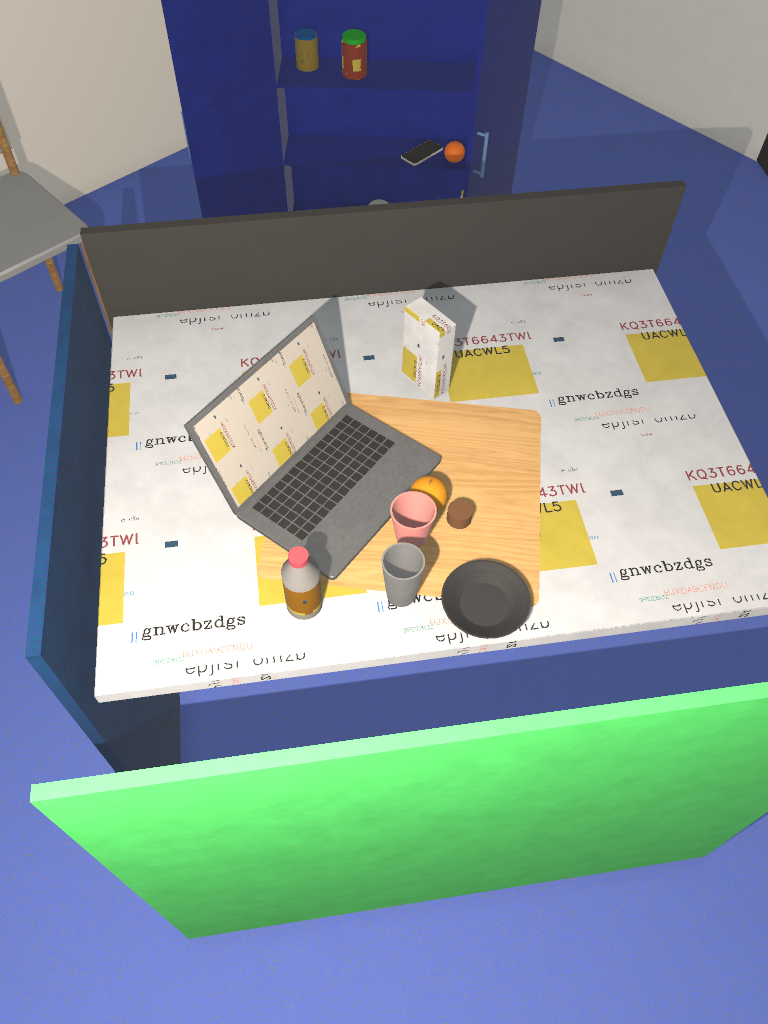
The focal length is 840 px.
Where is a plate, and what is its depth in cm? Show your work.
Position in the image: (486, 599)
Edge pixels: (441, 599), (530, 599)
Span in pixels = 530 - 441 = 89 px
Actual span ≈ 14.1 cm
Distance from the camera = focal length × actual span / span in pixels = 840 × 14.1 / 89 = 133.1 cm
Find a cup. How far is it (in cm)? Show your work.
Position in the image: (402, 566)
Edge pixels: (403, 542), (403, 606)
Span in pixels = 606 - 542 = 64 px
Actual span ≈ 10.6 cm
Distance from the camera = focal length × actual span / span in pixels = 840 × 10.6 / 64 = 139.1 cm
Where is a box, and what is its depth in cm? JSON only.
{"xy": [427, 347], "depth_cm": 151.6}
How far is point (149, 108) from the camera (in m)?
3.29
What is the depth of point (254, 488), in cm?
144.5
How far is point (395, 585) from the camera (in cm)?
127.8
